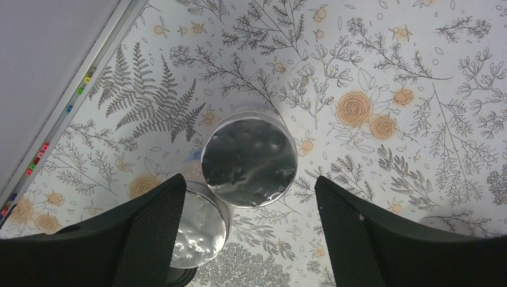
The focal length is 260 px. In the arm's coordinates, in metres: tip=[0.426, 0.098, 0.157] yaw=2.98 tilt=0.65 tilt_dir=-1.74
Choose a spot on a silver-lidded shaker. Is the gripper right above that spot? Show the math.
Silver-lidded shaker: pixel (249, 161)
Spot straight below the gripper: (251, 178)
Error right in the picture ≈ -0.001 m
Error up in the picture ≈ 0.010 m
Picture right, in the arm's axes = (cos(yaw), sin(yaw)) = (cos(2.98), sin(2.98)) = (-0.987, 0.161)
Picture up, in the arm's axes = (-sin(yaw), cos(yaw)) = (-0.161, -0.987)
Move = error right · picture right + error up · picture up = -0.001 · (-0.987, 0.161) + 0.010 · (-0.161, -0.987) = (-0.001, -0.010) m
New position = tip + move = (0.426, 0.098) + (-0.001, -0.010) = (0.425, 0.088) m
Length of the move = √((-0.001)² + (-0.010)²) = 0.010 m
Lined up (within 0.02 m)? 0.010 < 0.02, so yes
